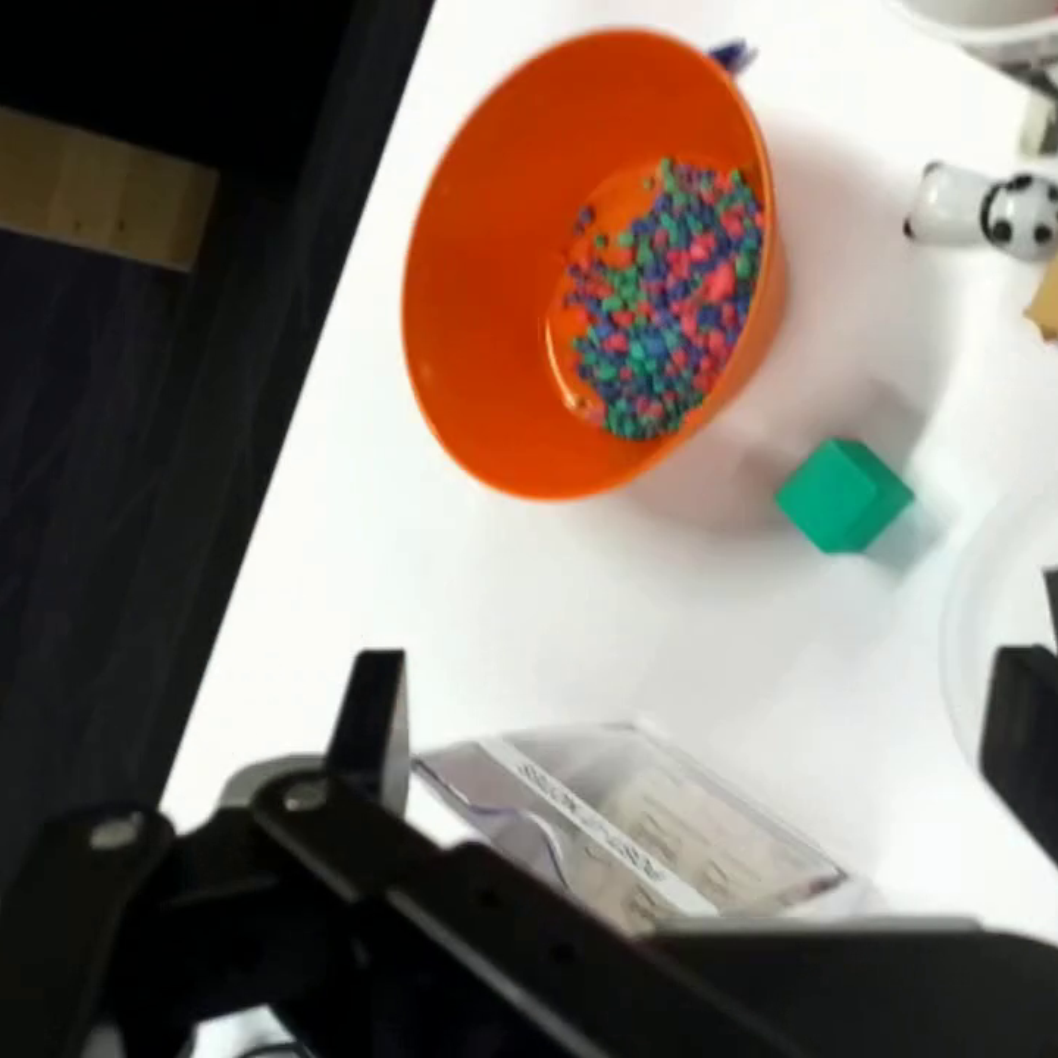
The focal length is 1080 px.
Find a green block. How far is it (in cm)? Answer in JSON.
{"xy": [847, 494], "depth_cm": 36.2}
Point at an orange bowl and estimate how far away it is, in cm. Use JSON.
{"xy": [617, 100], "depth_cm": 41.7}
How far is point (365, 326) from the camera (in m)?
0.591
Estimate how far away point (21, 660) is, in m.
2.530
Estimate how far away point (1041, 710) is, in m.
0.143
